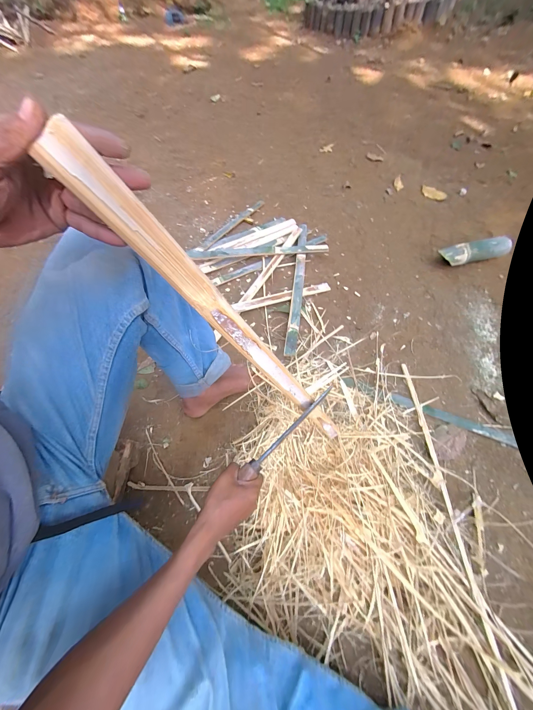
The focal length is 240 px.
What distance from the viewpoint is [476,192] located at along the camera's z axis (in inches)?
46.71

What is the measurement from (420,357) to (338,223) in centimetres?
68.5

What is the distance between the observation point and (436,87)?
173.5 centimetres

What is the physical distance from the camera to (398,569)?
455 mm

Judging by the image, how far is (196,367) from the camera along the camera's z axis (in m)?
0.52

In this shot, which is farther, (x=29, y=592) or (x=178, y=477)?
(x=178, y=477)

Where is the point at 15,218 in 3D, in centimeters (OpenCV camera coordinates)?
(-21.8, -11.8, 20.7)

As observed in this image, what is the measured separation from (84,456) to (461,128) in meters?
2.44

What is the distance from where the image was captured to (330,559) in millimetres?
466

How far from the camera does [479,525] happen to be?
1.804ft

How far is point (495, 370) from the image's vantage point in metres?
0.74

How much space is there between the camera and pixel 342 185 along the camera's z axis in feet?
3.91

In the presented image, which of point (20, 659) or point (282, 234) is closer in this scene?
point (20, 659)

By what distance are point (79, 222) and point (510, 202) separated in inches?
68.34

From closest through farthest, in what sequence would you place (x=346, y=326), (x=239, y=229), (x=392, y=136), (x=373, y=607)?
(x=373, y=607), (x=346, y=326), (x=239, y=229), (x=392, y=136)

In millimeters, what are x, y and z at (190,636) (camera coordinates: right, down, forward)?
(-103, 382, 323)

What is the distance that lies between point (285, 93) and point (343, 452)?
7.998ft

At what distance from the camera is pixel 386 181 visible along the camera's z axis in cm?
119.9

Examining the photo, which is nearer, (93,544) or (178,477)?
(93,544)

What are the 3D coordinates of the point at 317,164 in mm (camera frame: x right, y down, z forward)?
(275, -1032, 1293)

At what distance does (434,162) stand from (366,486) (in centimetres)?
173.2

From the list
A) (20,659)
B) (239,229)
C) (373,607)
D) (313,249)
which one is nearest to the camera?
(20,659)

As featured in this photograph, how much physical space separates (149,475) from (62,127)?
61.6 cm
